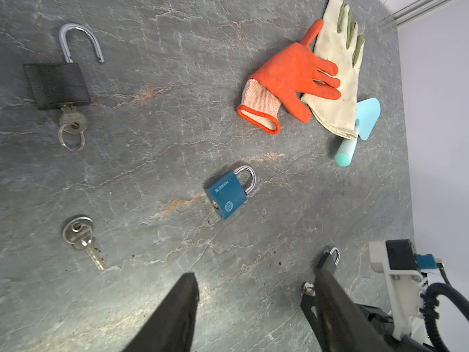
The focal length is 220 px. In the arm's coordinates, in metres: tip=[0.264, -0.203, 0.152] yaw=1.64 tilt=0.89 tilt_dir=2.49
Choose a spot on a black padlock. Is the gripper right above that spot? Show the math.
Black padlock: at (57, 85)
Where the gripper would land: (151, 240)
Gap right in the picture ≈ -0.076 m
Gap up in the picture ≈ 0.109 m
Picture right, in the arm's axes = (cos(yaw), sin(yaw)) = (cos(1.64), sin(1.64)) = (-0.069, 0.998)
Picture up, in the arm's axes = (-sin(yaw), cos(yaw)) = (-0.998, -0.069)
Move = gap right × picture right + gap up × picture up = -0.076 × (-0.069, 0.998) + 0.109 × (-0.998, -0.069) = (-0.104, -0.083) m
New position = tip + move = (0.264, -0.203) + (-0.104, -0.083) = (0.160, -0.286) m
Length of the move = √((-0.104)² + (-0.083)²) = 0.133 m
Lined up (within 0.02 m)? 0.133 ≥ 0.02, so no
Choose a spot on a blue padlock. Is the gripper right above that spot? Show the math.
Blue padlock: at (229, 191)
Where the gripper would land: (151, 240)
Gap right in the picture ≈ 0.072 m
Gap up in the picture ≈ 0.041 m
Picture right, in the arm's axes = (cos(yaw), sin(yaw)) = (cos(1.64), sin(1.64)) = (-0.069, 0.998)
Picture up, in the arm's axes = (-sin(yaw), cos(yaw)) = (-0.998, -0.069)
Move = gap right × picture right + gap up × picture up = 0.072 × (-0.069, 0.998) + 0.041 × (-0.998, -0.069) = (-0.046, 0.069) m
New position = tip + move = (0.264, -0.203) + (-0.046, 0.069) = (0.218, -0.134) m
Length of the move = √((-0.046)² + 0.069²) = 0.083 m
Lined up (within 0.02 m)? 0.083 ≥ 0.02, so no
